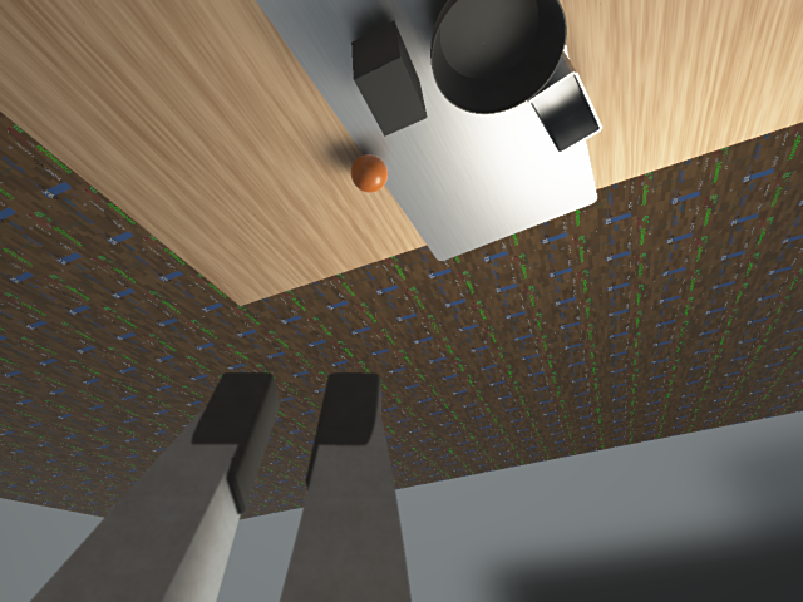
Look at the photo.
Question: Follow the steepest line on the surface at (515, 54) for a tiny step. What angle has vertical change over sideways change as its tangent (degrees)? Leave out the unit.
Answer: 1

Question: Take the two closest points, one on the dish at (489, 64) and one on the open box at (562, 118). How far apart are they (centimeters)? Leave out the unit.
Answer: 0.4

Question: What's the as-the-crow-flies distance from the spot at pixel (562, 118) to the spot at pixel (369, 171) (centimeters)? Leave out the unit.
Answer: 21.0

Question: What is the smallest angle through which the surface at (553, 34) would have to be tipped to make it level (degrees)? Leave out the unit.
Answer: 75

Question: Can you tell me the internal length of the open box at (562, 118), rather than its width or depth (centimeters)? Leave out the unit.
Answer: 7.3

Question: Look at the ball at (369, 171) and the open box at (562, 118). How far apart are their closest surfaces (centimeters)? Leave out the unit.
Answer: 15.3

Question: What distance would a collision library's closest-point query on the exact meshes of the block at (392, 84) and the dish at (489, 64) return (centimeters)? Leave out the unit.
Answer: 1.6

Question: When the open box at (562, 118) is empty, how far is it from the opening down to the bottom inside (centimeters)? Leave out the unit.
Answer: 4.2

